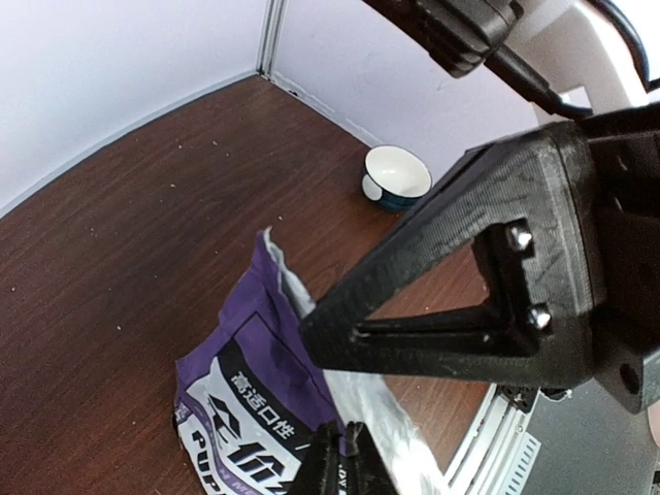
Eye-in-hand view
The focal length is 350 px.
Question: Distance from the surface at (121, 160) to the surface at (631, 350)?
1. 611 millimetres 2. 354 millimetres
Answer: 1.

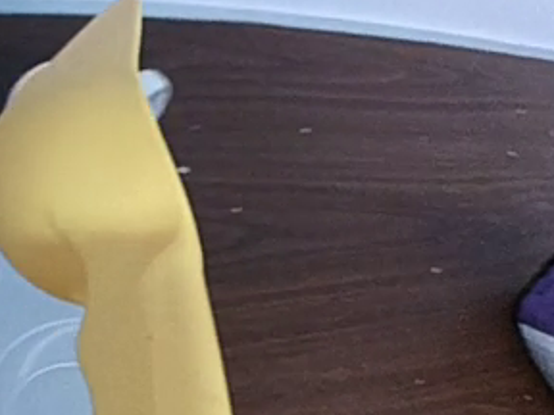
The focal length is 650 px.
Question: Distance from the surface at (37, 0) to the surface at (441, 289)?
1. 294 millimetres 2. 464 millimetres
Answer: 2.

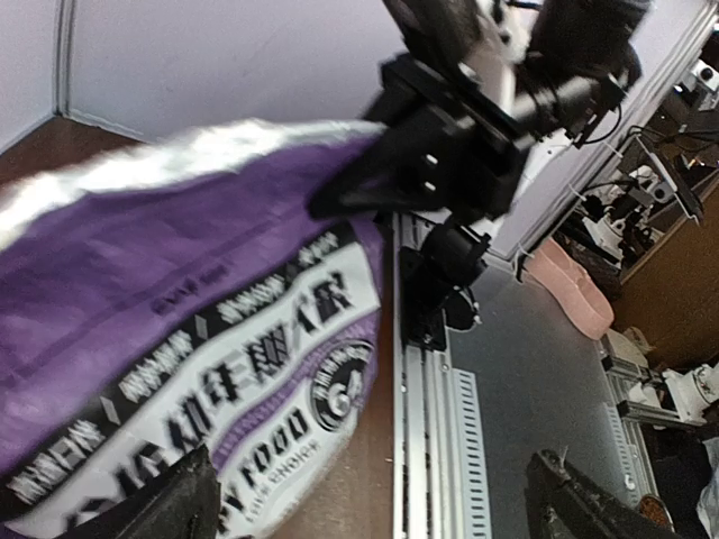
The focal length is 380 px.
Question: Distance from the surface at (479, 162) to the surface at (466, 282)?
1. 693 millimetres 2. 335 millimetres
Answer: 2.

